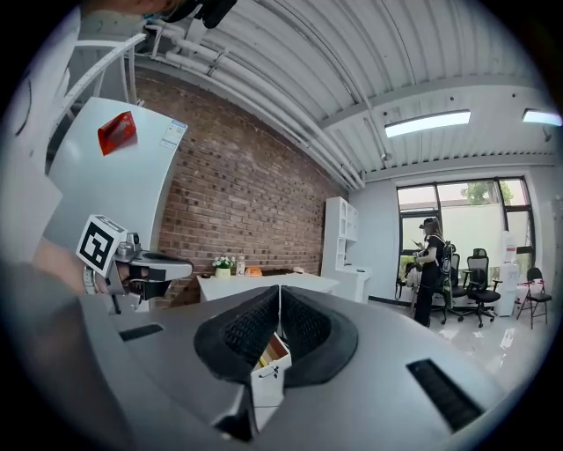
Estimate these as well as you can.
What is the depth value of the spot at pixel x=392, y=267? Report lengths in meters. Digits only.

2.16

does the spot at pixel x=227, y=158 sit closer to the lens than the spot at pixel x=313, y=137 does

Yes.

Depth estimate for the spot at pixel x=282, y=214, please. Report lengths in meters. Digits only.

1.62

